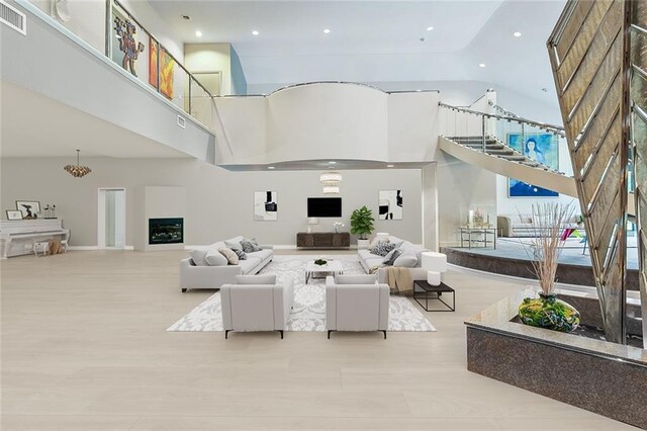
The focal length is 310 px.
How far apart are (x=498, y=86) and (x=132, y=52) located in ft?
45.4

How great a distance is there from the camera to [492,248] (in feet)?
27.2

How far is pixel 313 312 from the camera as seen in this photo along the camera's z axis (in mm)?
4629

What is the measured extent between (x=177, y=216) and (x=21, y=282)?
5.63 m

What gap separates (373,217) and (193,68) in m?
8.80

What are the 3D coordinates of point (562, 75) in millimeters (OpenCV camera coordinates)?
(2679, -1569, 3422)

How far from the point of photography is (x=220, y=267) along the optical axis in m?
5.83

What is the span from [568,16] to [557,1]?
23.5ft

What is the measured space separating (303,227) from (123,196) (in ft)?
23.6

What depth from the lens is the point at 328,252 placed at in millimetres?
11062

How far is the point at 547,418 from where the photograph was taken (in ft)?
7.57

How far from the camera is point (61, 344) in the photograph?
11.8ft

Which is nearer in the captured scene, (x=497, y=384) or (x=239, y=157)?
(x=497, y=384)

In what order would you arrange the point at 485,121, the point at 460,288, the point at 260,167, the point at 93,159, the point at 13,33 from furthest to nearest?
the point at 93,159 → the point at 260,167 → the point at 485,121 → the point at 460,288 → the point at 13,33

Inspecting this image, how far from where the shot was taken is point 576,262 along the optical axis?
6.29 m

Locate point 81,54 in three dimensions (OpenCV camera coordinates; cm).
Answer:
(-348, -232, 439)

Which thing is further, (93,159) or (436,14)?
(93,159)

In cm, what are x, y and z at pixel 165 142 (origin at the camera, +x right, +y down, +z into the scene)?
(-360, -167, 696)

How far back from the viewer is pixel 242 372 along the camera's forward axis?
296 centimetres

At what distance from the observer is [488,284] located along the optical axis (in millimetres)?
6227

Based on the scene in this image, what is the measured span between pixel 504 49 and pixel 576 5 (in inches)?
367

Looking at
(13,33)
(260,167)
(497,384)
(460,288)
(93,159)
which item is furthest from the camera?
(93,159)

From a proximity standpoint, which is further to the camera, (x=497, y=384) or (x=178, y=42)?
(x=178, y=42)
